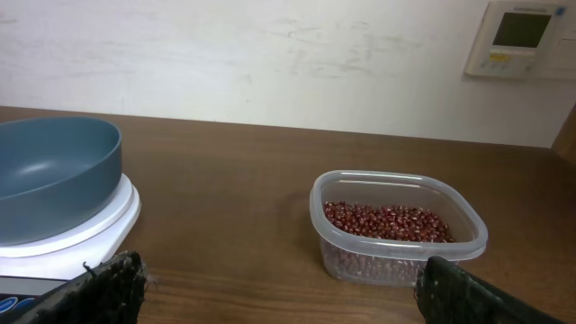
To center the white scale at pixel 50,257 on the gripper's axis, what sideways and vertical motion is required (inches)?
Left by 8.6 in, down by 4.8 in

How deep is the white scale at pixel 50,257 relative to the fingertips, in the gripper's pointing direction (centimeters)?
Approximately 13.3 cm

